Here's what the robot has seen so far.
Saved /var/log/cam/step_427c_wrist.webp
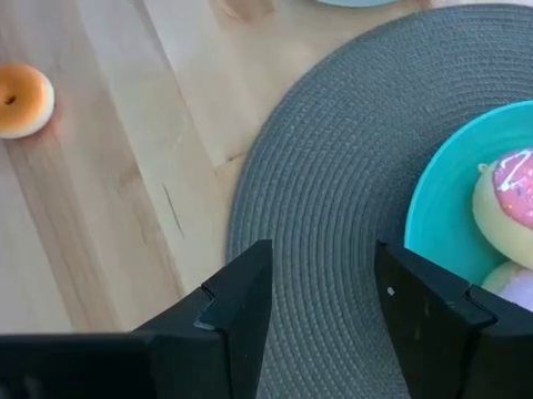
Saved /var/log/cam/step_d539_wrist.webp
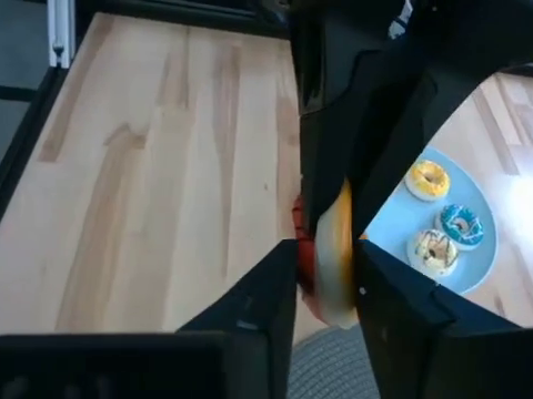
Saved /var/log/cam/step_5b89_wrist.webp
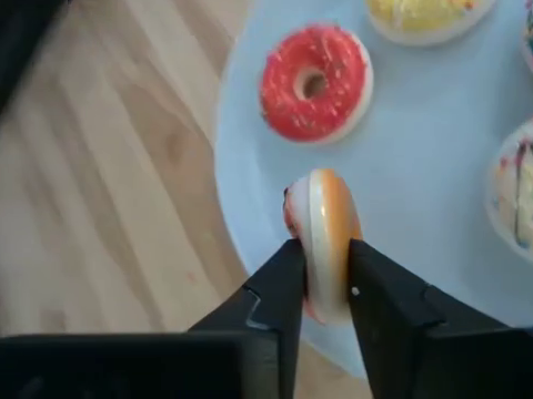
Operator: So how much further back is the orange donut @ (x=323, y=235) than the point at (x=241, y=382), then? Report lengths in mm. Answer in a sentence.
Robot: The range offset of the orange donut @ (x=323, y=235) beyond the point at (x=241, y=382) is 62 mm.
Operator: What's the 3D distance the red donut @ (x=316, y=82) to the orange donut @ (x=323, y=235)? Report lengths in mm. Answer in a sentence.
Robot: The segment joining the red donut @ (x=316, y=82) and the orange donut @ (x=323, y=235) has a length of 73 mm.
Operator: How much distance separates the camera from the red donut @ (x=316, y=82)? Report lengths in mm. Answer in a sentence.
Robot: In this image, the depth of the red donut @ (x=316, y=82) is roughly 144 mm.
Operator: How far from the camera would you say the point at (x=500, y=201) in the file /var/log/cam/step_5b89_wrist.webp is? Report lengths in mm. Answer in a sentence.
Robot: The point at (x=500, y=201) in the file /var/log/cam/step_5b89_wrist.webp appears at a camera distance of 104 mm.
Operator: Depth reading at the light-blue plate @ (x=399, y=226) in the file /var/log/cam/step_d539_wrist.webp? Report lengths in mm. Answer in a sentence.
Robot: The camera is separated from the light-blue plate @ (x=399, y=226) in the file /var/log/cam/step_d539_wrist.webp by 354 mm.
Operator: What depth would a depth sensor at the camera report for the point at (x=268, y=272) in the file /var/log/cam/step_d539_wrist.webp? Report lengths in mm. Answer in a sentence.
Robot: The camera's distance to the point at (x=268, y=272) in the file /var/log/cam/step_d539_wrist.webp comes out to 82 mm.
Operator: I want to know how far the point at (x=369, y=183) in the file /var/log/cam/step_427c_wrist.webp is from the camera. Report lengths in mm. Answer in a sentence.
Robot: The camera's distance to the point at (x=369, y=183) in the file /var/log/cam/step_427c_wrist.webp comes out to 237 mm.
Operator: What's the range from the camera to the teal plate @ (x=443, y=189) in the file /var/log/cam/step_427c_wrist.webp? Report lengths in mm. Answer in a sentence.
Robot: The z-distance from the camera to the teal plate @ (x=443, y=189) in the file /var/log/cam/step_427c_wrist.webp is 217 mm.
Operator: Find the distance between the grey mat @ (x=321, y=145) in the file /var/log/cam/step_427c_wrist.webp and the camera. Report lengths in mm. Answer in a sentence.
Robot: The depth of the grey mat @ (x=321, y=145) in the file /var/log/cam/step_427c_wrist.webp is 243 mm.
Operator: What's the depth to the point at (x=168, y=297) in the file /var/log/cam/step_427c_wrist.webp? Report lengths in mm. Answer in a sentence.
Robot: The depth of the point at (x=168, y=297) in the file /var/log/cam/step_427c_wrist.webp is 235 mm.
